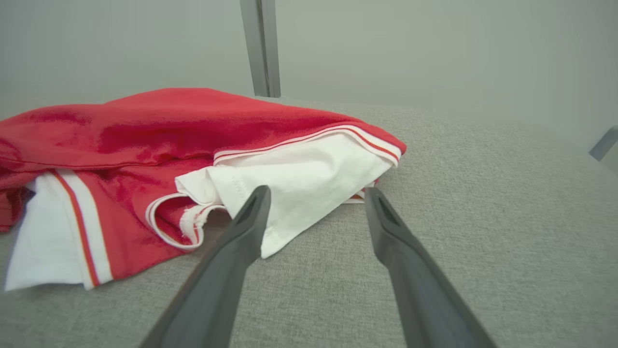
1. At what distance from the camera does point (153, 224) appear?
Roughly 147 mm
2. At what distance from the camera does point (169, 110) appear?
Roughly 195 mm
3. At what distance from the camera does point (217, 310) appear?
Roughly 60 mm
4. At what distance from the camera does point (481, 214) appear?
Roughly 192 mm
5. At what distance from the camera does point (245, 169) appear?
Roughly 166 mm
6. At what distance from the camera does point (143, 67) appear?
Roughly 650 mm
